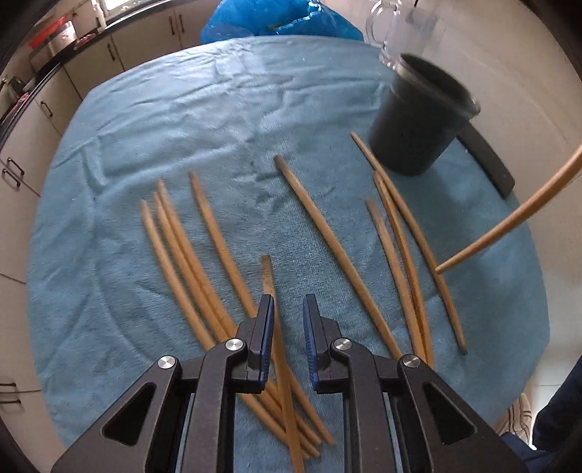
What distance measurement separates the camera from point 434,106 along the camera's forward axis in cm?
11.5

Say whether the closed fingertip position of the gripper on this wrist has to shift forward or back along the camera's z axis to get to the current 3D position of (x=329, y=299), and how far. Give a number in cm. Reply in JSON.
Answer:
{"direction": "forward", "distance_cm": 1.9}

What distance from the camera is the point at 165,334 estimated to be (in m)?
0.130

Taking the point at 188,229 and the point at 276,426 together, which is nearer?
the point at 276,426

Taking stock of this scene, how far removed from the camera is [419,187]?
19.2 cm

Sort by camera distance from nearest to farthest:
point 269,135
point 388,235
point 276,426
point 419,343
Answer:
point 276,426 → point 419,343 → point 388,235 → point 269,135

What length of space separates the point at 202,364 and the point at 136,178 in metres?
0.187

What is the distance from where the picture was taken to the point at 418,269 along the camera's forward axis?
0.162 metres

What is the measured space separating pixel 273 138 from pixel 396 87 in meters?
0.121

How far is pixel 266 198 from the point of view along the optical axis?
0.172 meters

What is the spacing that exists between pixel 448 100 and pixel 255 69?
255 millimetres

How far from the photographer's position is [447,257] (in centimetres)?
16.9

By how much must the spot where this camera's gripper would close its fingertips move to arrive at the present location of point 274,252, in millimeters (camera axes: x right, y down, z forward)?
(-10, -28, 27)

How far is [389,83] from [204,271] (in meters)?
0.369

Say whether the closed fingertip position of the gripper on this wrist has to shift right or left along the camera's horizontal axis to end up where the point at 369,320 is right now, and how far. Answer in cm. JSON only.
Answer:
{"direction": "right", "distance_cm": 5.7}

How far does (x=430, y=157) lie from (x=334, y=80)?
7.02 inches

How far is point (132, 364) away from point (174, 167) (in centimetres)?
16.9

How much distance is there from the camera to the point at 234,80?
0.751ft

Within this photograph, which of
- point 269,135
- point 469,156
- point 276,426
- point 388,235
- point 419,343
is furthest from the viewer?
point 469,156

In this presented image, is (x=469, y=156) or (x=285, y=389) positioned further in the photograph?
(x=469, y=156)

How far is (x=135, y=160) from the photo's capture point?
0.177m

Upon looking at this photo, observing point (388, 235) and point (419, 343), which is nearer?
point (419, 343)

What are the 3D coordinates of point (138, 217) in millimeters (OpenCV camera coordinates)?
(-127, -22, 157)

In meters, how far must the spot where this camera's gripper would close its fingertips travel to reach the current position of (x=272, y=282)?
0.024

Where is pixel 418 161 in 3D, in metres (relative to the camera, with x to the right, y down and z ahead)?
(0.121, -0.077, 0.174)

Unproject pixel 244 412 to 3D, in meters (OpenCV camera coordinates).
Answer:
(-0.030, 0.114, 0.117)

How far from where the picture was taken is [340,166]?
0.620 feet
